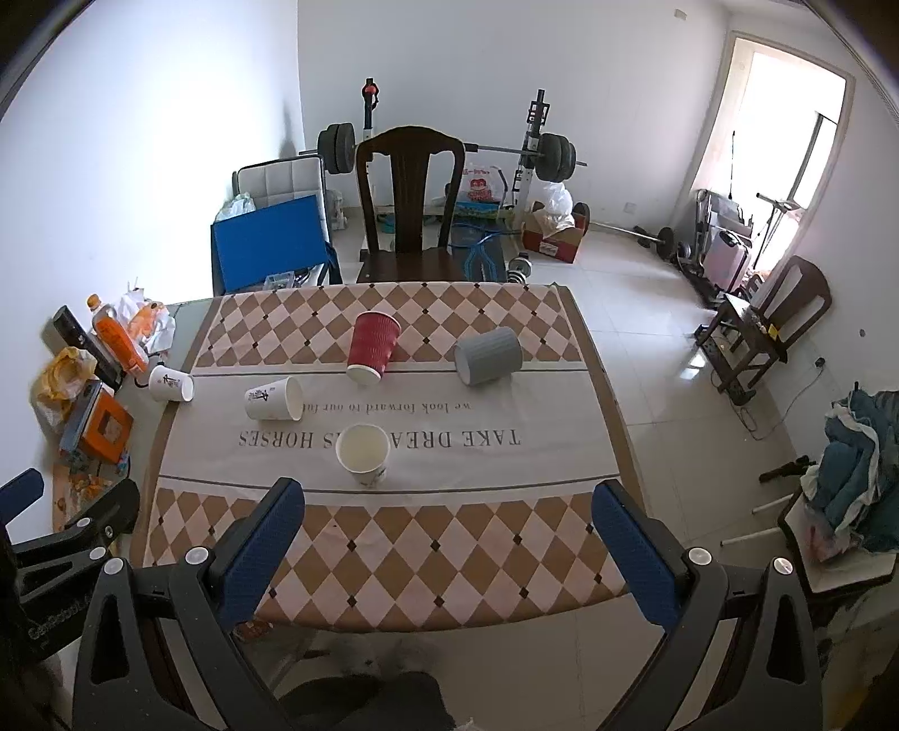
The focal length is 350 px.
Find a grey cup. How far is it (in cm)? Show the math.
Location: (488, 356)
Edge pixels: (482, 334), (494, 381)
Size in the image = sqrt((494 - 482)^2 + (381 - 334)^2) = 49 px
Physical size ≈ 8.6 cm
Depth = focal length * physical size / size in the image = 350 * 8.6 / 49 = 61.4 cm
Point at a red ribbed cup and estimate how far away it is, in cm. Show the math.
Location: (371, 349)
Edge pixels: (359, 383), (382, 313)
Size in the image = sqrt((382 - 359)^2 + (383 - 313)^2) = 74 px
Physical size ≈ 13.2 cm
Depth = focal length * physical size / size in the image = 350 * 13.2 / 74 = 62.4 cm
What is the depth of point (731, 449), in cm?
139.5
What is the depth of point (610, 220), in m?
2.507
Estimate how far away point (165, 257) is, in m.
0.776
